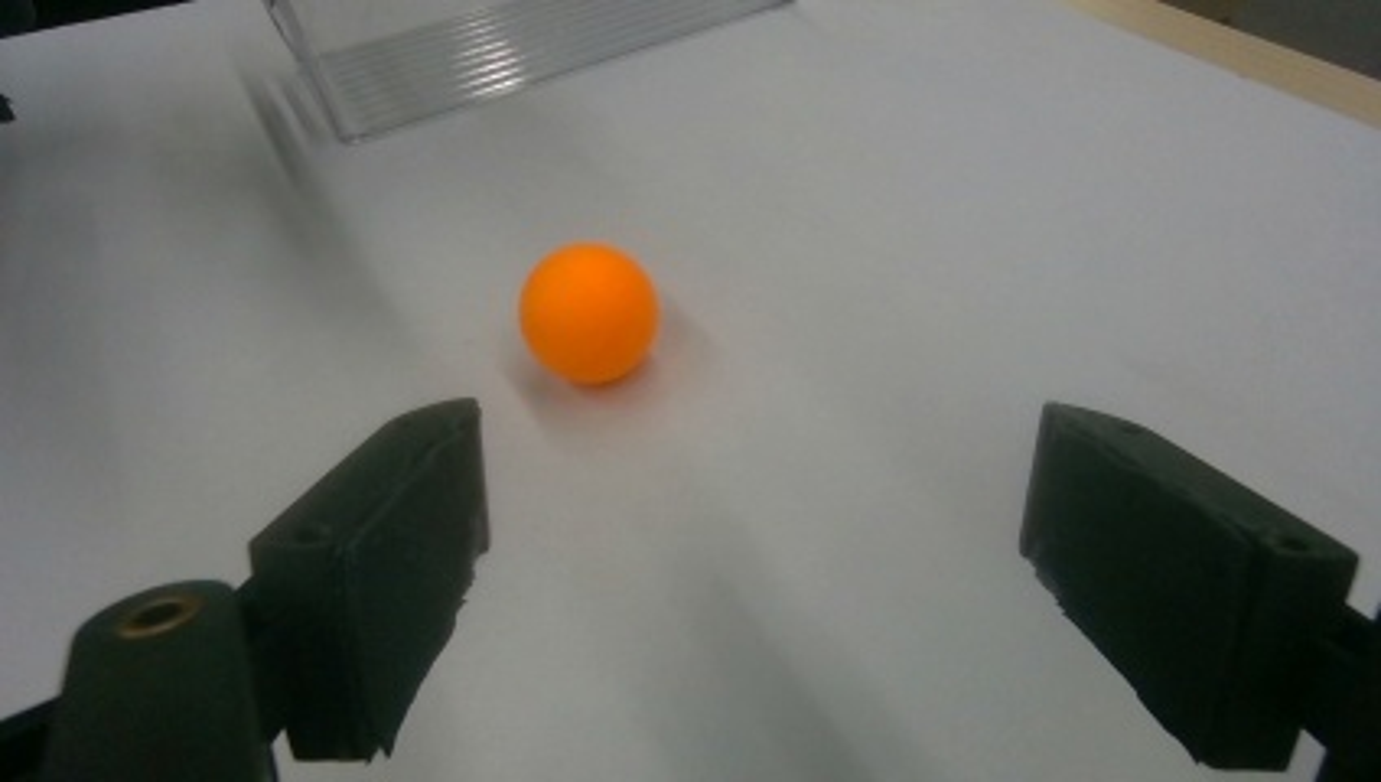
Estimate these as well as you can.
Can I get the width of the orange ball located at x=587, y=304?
3.7 cm
